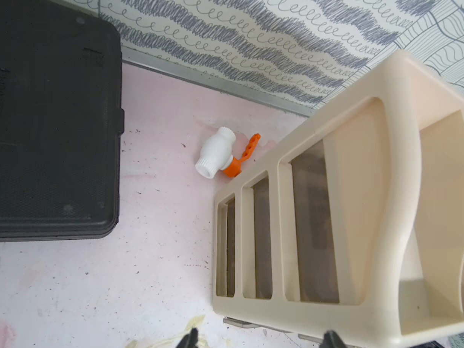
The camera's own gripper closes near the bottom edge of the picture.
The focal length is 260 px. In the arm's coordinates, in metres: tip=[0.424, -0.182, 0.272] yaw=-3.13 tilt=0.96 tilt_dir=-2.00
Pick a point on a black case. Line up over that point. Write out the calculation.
Black case: pixel (8, 112)
Where the gripper would land: (146, 321)
Offset right in the image ≈ -0.150 m
Offset up in the image ≈ 0.163 m
Image right, in the arm's axes = (cos(yaw), sin(yaw)) = (cos(-3.13), sin(-3.13)) = (-1.000, -0.012)
Image up, in the arm's axes = (-sin(yaw), cos(yaw)) = (0.012, -1.000)
Move = offset right × image right + offset up × image up = -0.150 × (-1.000, -0.012) + 0.163 × (0.012, -1.000) = (0.152, -0.161) m
New position = tip + move = (0.424, -0.182) + (0.152, -0.161) = (0.576, -0.343) m
Distance to move = √(0.152² + (-0.161)²) = 0.221 m
Already lined up (within 0.02 m)? 0.221 ≥ 0.02, so no
